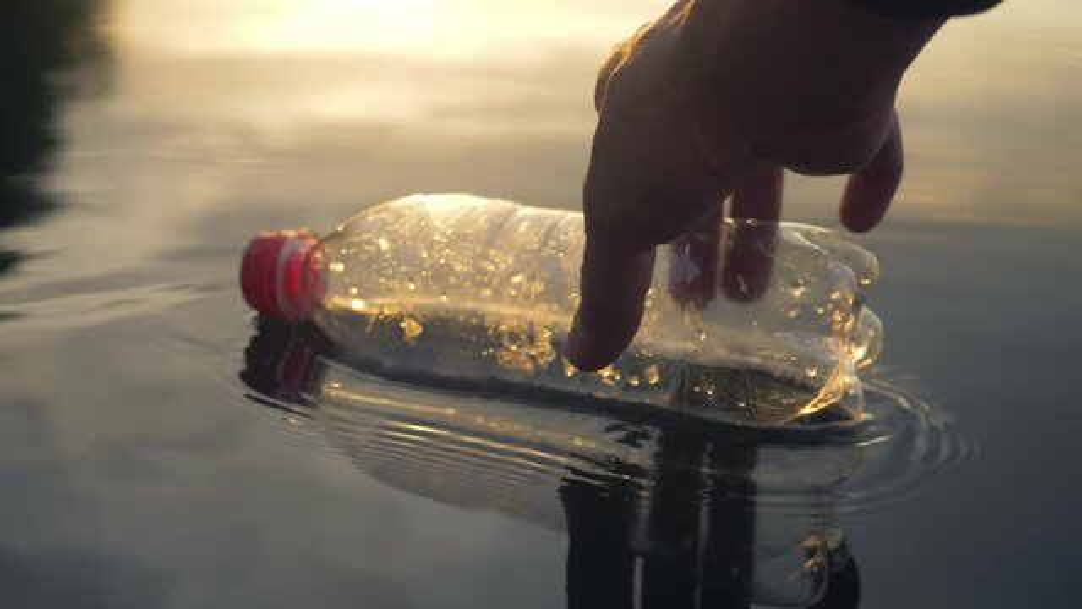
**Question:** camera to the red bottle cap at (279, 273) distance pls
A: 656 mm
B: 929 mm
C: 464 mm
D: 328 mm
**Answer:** A

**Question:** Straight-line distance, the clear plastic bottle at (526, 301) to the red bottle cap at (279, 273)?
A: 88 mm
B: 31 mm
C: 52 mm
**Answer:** A

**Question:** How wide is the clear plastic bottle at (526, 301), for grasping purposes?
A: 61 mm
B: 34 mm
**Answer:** A

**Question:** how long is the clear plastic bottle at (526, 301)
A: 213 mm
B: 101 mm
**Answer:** A

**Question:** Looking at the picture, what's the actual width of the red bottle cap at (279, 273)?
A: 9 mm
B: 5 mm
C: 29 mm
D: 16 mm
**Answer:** C

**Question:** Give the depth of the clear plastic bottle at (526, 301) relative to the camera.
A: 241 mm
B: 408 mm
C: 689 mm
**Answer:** C

